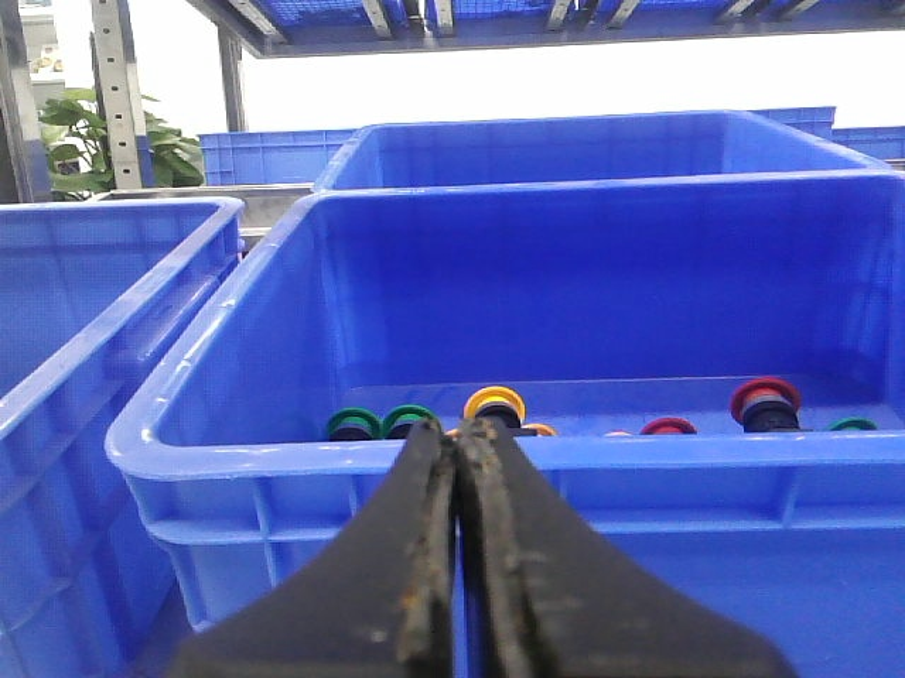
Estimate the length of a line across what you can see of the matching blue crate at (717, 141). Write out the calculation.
Actual size ≈ 43.6 cm
Edge pixels: (333, 159), (819, 138)
Apparent size = √((819 − 333)² + (159 − 138)²) = 486 px
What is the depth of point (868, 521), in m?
0.216
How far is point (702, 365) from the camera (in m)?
0.541
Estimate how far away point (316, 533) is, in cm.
22.1
